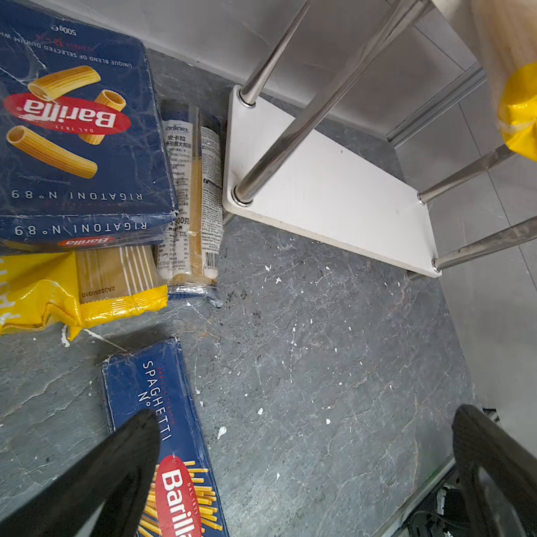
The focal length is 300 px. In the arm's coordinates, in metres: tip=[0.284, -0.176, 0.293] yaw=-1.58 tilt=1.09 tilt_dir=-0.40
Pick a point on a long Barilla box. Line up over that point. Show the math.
Long Barilla box: at (64, 170)
Going straight down, the gripper lands at: (133, 431)
Error right in the picture ≈ -0.111 m
Error up in the picture ≈ 0.178 m
Picture right, in the arm's axes = (cos(yaw), sin(yaw)) = (cos(-1.58), sin(-1.58)) = (-0.009, -1.000)
Picture up, in the arm's axes = (-sin(yaw), cos(yaw)) = (1.000, -0.009)
Move = error right × picture right + error up × picture up = -0.111 × (-0.009, -1.000) + 0.178 × (1.000, -0.009) = (0.179, 0.109) m
Goal = tip + move = (0.284, -0.176) + (0.179, 0.109) = (0.463, -0.067) m
Length of the move = √(0.179² + 0.109²) = 0.210 m
Lined up to begin with (within 0.02 m)? 0.210 ≥ 0.02, so no
